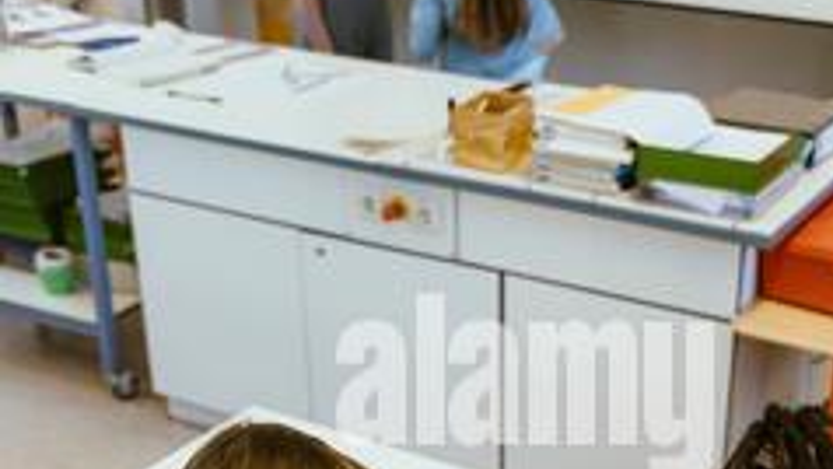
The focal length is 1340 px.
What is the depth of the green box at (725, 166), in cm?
240.6
